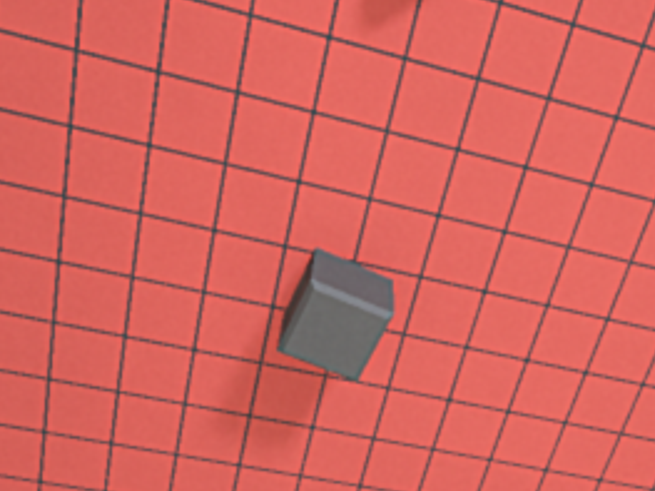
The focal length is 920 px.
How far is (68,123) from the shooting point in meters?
0.21

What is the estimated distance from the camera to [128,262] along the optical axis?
0.22m

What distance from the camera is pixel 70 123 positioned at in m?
0.21

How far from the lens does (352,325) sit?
204 mm

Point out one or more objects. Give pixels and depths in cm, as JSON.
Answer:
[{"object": "cube", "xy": [337, 315], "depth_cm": 20.3}]

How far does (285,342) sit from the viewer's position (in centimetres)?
20.7
